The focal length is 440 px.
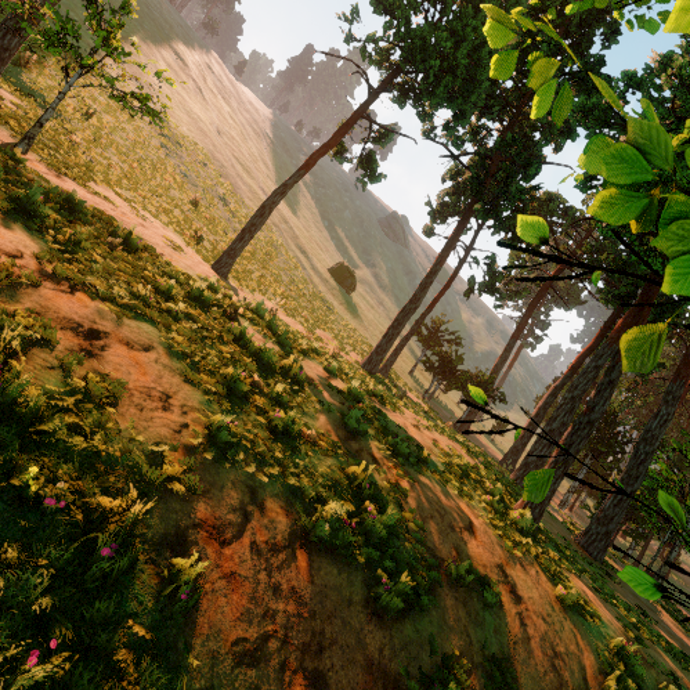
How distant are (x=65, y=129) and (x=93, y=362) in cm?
1998

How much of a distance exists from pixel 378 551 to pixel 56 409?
194 inches

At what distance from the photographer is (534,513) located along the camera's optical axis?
1344 cm

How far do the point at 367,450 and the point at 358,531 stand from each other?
262cm

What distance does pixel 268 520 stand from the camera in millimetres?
6187

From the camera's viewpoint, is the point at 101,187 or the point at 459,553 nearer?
the point at 459,553

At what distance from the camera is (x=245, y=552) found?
221 inches

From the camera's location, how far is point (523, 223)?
1.89 meters

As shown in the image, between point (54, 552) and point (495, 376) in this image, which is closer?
point (54, 552)

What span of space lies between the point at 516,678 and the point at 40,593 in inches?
277

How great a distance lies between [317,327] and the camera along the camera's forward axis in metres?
30.1

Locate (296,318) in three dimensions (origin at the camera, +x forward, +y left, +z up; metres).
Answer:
(26.35, 2.73, 1.65)

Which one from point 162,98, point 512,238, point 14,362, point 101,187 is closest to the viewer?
point 14,362

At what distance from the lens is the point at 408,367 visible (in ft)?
170

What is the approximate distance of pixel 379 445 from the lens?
1041cm

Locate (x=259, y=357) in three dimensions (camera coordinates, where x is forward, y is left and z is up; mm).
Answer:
(10092, 1852, -232)

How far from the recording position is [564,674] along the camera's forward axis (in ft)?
26.1

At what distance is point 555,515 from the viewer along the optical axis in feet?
75.6

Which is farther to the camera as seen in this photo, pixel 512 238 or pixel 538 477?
pixel 512 238

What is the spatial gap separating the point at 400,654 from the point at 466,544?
3150 millimetres

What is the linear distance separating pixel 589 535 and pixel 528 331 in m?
44.0

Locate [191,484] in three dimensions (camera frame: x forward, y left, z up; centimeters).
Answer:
(553, 177, -161)

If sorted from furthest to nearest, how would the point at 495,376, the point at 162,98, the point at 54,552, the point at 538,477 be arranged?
the point at 162,98 → the point at 495,376 → the point at 54,552 → the point at 538,477
